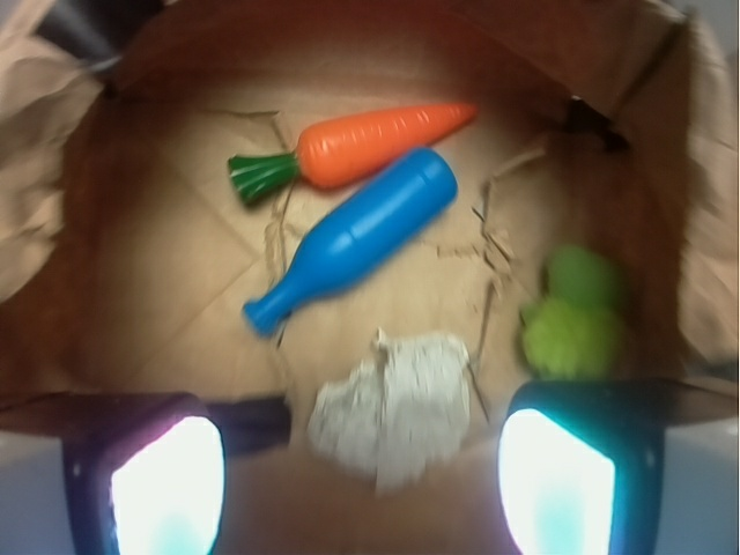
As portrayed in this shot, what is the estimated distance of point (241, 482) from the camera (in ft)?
0.584

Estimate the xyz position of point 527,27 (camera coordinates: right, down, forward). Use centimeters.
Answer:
(6.6, -9.6, 13.5)

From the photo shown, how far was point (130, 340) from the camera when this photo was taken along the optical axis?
7.07 inches

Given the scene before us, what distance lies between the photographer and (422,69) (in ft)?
0.616

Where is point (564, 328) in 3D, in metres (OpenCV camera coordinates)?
(0.097, 0.021, 0.169)

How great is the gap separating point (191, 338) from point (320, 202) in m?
0.092

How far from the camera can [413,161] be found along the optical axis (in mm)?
174

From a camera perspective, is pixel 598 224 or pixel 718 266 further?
pixel 598 224

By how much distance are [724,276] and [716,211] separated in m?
0.019

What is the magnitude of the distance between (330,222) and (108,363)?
127 millimetres

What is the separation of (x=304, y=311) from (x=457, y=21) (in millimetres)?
151

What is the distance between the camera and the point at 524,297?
19.5 cm

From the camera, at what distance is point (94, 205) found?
17.9 centimetres

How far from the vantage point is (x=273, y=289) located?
0.561ft

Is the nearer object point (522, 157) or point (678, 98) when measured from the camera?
point (678, 98)

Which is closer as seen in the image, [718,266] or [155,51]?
[718,266]

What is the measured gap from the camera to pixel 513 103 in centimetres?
19.7

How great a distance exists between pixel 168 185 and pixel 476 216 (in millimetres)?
157

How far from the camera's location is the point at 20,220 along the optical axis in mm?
94

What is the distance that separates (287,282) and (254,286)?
2.5 cm

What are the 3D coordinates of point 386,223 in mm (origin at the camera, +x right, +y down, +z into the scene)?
(16, -26, 170)
